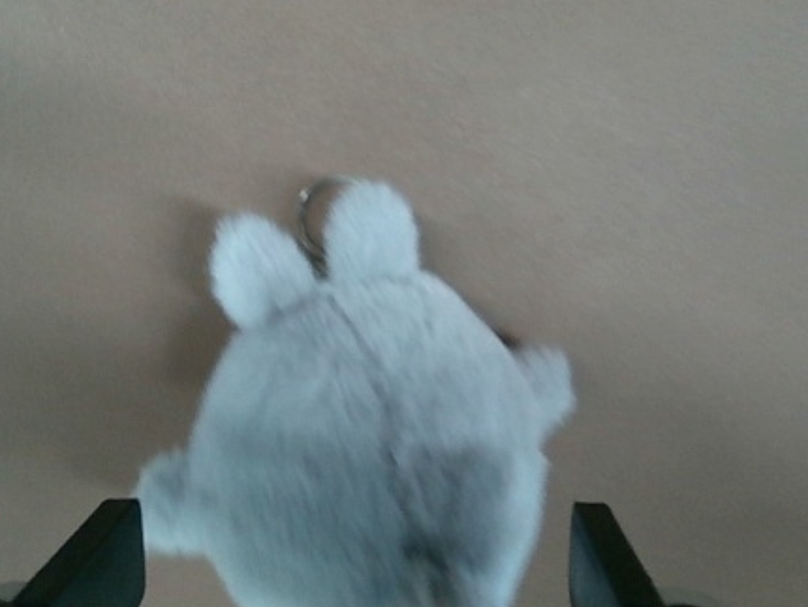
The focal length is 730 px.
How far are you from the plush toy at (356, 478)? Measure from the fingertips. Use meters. It measures 0.02 m.
